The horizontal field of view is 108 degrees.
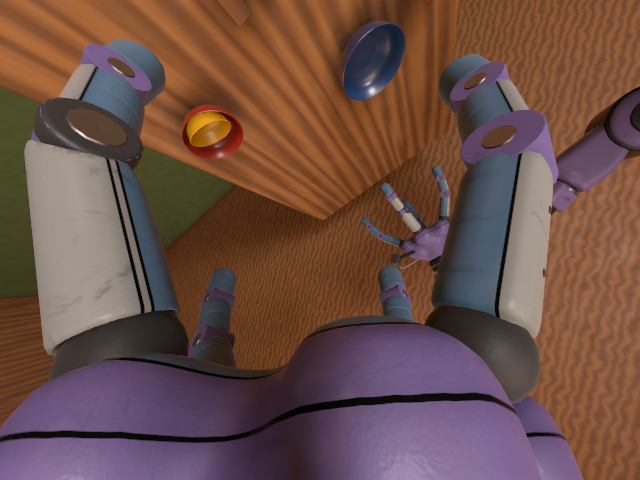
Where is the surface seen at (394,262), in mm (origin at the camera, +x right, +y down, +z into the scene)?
(173, 52, 542)

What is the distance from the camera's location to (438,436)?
2.4 cm

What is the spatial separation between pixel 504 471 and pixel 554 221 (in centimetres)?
133.9

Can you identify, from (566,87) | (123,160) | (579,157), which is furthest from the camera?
(566,87)

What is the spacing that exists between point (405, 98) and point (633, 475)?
1.476 metres

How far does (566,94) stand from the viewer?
0.991m

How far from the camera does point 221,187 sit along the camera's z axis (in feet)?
6.004

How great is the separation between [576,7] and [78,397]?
71.66 inches

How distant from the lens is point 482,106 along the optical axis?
84 millimetres

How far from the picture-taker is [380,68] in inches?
21.79

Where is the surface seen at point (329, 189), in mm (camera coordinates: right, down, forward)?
(40, -211, 976)

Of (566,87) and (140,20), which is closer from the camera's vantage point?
(140,20)

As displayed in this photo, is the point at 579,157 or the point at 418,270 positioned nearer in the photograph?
the point at 579,157

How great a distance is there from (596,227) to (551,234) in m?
0.133

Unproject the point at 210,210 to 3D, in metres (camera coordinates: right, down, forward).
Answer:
(-0.921, -0.248, 1.965)

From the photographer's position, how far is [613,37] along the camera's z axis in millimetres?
945

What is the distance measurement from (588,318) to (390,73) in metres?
1.148

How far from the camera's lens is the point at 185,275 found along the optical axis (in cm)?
201.9

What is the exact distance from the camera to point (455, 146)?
1.164 m

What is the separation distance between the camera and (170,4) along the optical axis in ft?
1.093

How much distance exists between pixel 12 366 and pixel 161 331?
2.843 m

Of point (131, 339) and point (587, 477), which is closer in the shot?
point (131, 339)

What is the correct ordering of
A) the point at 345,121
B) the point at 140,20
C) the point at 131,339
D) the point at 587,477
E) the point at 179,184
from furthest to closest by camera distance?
the point at 179,184
the point at 587,477
the point at 345,121
the point at 140,20
the point at 131,339
